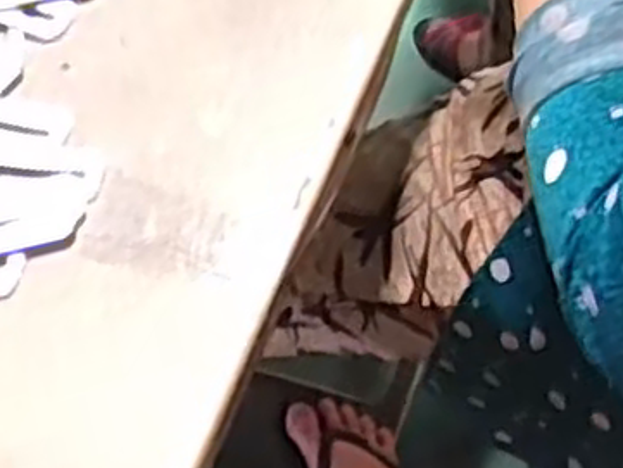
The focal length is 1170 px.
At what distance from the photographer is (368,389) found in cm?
125.2

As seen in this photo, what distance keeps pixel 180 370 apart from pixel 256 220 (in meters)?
0.08

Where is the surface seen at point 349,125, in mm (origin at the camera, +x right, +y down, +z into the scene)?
(19, -54, 584)

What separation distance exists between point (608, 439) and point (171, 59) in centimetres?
30.0

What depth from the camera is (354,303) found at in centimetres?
73.6

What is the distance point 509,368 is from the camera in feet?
2.09

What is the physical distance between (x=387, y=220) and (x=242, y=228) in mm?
163

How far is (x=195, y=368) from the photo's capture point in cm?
51.7

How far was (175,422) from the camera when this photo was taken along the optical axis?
1.655ft

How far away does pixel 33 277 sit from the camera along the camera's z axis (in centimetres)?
54.2

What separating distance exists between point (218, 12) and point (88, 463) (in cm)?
25.5

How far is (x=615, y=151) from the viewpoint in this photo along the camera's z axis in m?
0.41

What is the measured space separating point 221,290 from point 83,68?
15.2 cm

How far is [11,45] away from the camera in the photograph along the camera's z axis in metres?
0.62

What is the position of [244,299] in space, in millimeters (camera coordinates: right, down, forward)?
(-30, 30, 532)

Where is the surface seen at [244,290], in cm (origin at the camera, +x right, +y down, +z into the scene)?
(-3.0, 2.6, 53.4)

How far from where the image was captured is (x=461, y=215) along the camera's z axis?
638 mm

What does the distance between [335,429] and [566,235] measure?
73.8 cm
